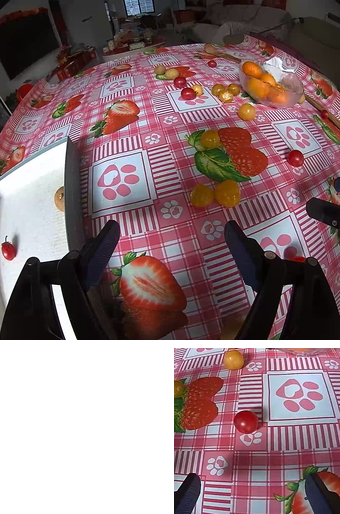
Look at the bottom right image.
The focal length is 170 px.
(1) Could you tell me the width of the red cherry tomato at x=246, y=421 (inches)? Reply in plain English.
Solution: The red cherry tomato at x=246, y=421 measures 0.9 inches across.
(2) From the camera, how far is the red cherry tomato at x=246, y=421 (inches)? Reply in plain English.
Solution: In this image, the depth of the red cherry tomato at x=246, y=421 is roughly 5.7 inches.
